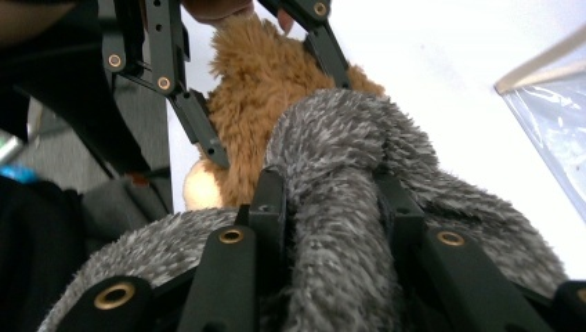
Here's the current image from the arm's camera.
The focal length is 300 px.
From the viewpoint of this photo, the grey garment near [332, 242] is 6.5 centimetres away.
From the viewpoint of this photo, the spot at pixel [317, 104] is 9.7 centimetres away.
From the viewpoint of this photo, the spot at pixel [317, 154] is 8.6 centimetres away.
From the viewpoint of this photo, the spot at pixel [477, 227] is 8.2 centimetres away.
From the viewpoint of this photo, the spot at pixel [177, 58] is 13.6 centimetres away.
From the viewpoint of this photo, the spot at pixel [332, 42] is 14.0 centimetres away.
